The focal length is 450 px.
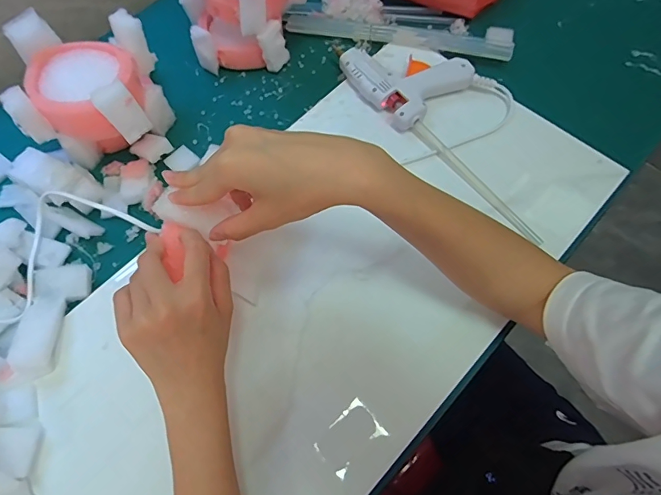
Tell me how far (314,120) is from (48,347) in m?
0.347

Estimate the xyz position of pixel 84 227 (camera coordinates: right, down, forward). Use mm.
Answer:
(-244, -20, 433)

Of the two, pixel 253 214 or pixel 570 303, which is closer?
pixel 253 214

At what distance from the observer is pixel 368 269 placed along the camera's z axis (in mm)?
424

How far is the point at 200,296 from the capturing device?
0.951 feet

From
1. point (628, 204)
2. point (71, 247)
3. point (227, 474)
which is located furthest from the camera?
point (628, 204)

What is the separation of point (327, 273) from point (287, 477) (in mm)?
176

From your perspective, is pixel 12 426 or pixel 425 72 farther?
pixel 425 72

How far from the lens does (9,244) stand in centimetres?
40.7

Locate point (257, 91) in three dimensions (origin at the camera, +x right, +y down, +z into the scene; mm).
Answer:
(-87, -185, 527)

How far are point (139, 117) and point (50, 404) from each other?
270 mm

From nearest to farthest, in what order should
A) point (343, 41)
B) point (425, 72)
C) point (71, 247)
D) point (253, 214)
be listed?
1. point (253, 214)
2. point (71, 247)
3. point (425, 72)
4. point (343, 41)

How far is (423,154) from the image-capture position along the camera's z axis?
0.477 m

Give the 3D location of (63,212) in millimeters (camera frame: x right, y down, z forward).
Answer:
(-273, -36, 446)

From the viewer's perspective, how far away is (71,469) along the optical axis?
367 mm

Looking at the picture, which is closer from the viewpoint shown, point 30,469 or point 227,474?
point 227,474

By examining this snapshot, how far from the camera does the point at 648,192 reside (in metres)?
1.307

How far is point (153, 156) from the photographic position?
1.523 ft

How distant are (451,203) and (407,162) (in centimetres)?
17.3

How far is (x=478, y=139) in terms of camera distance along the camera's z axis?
471mm

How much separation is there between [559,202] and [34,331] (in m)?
0.509

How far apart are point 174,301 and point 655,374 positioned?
0.286 metres

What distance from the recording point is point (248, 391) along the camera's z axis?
377 millimetres
